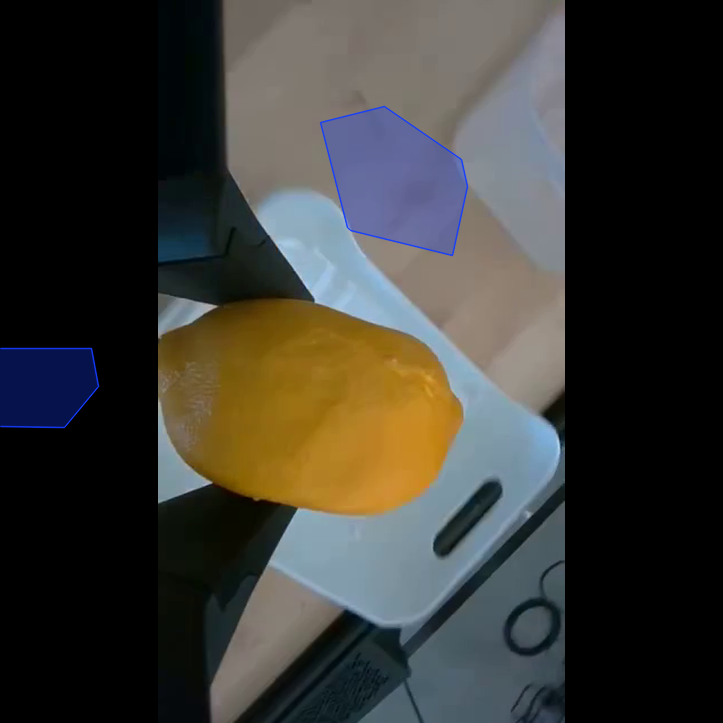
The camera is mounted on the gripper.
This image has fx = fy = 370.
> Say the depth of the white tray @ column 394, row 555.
about 229 mm
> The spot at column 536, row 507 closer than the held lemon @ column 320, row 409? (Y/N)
N
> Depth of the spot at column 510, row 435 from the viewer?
about 218 mm
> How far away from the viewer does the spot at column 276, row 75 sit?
about 193 mm
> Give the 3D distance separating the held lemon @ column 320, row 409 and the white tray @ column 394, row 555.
about 195 mm
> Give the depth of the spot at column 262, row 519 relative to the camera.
about 78 mm
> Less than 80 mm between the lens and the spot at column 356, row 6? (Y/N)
N
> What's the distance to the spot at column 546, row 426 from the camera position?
about 193 mm
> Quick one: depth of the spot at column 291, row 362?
about 72 mm
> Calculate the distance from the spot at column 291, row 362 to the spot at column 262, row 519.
about 34 mm
